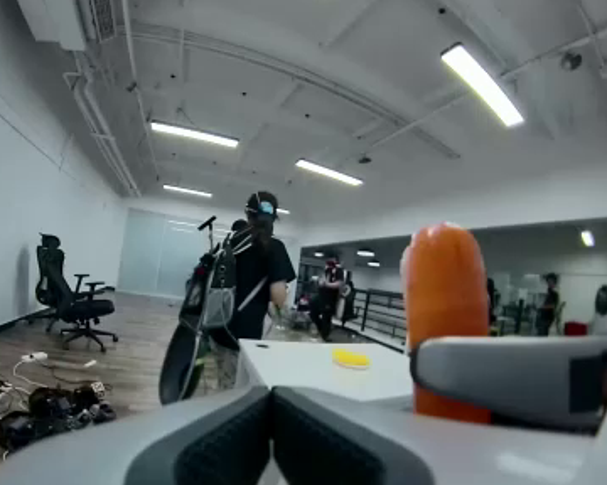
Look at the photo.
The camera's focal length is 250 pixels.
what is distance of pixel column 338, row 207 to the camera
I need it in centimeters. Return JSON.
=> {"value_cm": 595.4}
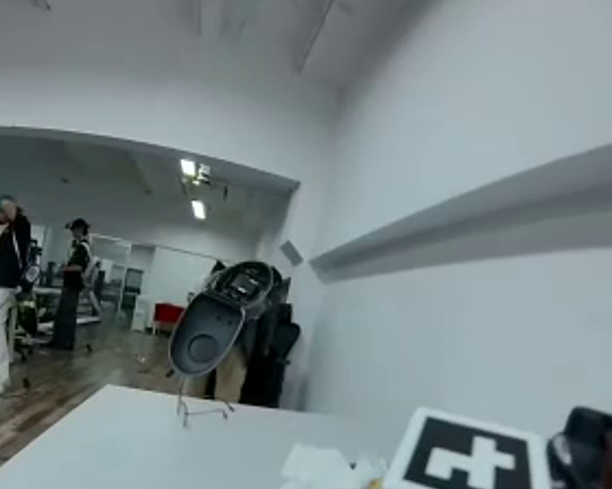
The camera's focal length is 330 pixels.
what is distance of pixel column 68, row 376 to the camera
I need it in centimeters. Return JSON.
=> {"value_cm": 243.0}
